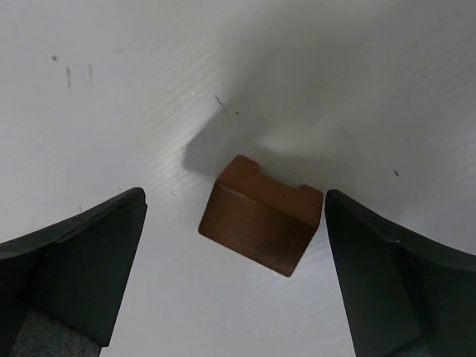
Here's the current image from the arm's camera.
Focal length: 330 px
* **the notched reddish-brown wooden block at (x=266, y=219) est. width:** 4.4 centimetres
* **the notched reddish-brown wooden block at (x=266, y=219) depth (from camera):** 13.3 centimetres
